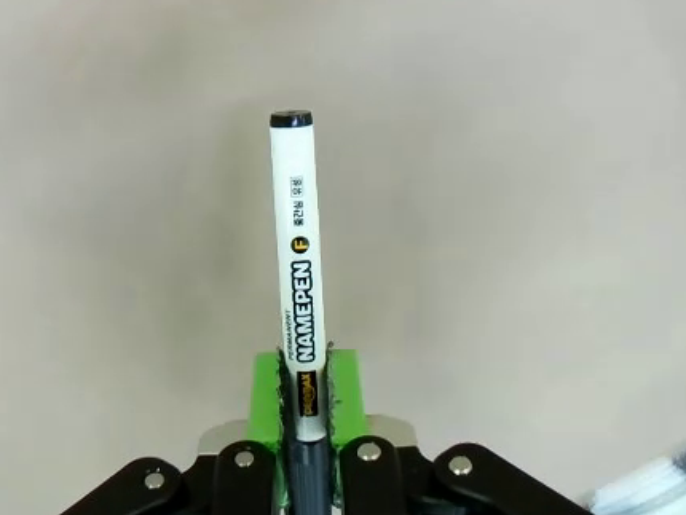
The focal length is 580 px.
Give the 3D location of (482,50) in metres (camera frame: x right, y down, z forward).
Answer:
(0.045, -0.065, 0.172)

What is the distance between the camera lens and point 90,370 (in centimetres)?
20.5

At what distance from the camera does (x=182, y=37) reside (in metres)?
0.158

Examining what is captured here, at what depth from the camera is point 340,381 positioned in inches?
5.24

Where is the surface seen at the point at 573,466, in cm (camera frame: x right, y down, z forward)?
(11.8, 10.7, 26.5)

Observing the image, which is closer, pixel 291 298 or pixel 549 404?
pixel 291 298

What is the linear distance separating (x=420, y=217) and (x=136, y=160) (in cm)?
9.6

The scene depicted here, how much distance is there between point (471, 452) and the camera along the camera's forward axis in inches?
4.21

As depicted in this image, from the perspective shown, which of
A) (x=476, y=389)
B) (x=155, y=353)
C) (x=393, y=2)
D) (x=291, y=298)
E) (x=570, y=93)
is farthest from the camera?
(x=476, y=389)

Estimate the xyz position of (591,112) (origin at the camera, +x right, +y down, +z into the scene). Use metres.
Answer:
(0.088, -0.049, 0.186)

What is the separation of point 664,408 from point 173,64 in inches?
10.82

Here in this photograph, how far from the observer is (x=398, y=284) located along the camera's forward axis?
0.205 meters

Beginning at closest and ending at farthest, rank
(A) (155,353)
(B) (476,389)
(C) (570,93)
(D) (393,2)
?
(D) (393,2)
(C) (570,93)
(A) (155,353)
(B) (476,389)

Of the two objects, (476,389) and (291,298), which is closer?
(291,298)

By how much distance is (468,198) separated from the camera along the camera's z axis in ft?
0.637

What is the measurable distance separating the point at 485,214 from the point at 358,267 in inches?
1.90

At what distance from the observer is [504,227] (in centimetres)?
20.1

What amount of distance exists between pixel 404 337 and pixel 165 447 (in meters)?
0.109

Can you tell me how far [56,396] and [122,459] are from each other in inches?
1.63

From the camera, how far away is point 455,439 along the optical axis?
243 millimetres

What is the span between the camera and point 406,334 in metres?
0.215

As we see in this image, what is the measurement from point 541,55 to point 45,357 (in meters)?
0.211

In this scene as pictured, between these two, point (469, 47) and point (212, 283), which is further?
point (212, 283)
